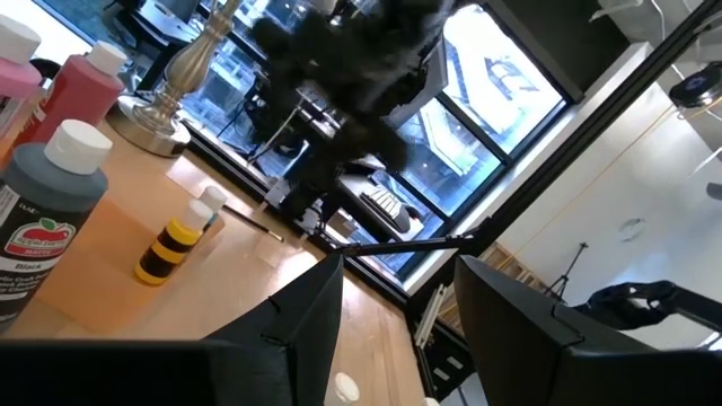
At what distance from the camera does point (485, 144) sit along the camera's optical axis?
3.698m

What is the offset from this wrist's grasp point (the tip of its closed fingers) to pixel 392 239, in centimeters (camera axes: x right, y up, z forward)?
(7.6, -8.3, 103.3)

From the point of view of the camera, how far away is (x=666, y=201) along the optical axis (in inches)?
123.74

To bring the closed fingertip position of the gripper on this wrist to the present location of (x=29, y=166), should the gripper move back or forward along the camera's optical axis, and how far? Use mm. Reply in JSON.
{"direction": "forward", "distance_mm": 99}

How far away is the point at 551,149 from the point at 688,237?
1308 mm

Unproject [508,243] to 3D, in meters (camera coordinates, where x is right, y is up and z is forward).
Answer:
(1.311, -0.329, 3.322)

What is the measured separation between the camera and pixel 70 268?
0.335m

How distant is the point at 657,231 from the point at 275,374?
4036 mm

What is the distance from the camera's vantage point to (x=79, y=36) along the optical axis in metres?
2.917

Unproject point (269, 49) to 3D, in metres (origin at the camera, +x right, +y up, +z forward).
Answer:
(-0.083, 0.138, 0.318)

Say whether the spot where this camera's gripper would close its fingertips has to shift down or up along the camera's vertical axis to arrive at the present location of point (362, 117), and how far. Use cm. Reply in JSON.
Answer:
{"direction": "up", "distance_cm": 9.7}

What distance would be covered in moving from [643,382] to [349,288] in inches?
28.63

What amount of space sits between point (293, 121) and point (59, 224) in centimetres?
103.9

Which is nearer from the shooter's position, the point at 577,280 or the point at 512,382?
the point at 512,382

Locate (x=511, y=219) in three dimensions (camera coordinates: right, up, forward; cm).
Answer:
(32.2, -2.7, 79.8)

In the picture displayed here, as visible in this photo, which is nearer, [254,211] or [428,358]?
[254,211]

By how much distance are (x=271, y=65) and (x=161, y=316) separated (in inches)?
10.57

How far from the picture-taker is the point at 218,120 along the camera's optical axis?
3.292 metres

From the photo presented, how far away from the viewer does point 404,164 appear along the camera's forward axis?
300mm

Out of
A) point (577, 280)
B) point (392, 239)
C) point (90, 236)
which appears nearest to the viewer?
point (90, 236)

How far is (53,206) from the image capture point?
217mm

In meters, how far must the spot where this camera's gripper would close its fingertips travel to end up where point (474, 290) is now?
0.026

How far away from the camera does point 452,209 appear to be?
387.1cm

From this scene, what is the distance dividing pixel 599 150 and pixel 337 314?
368.0 cm

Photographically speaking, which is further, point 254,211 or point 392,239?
point 392,239

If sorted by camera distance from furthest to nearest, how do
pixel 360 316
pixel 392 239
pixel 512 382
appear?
pixel 392 239, pixel 360 316, pixel 512 382

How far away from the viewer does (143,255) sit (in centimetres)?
38.7
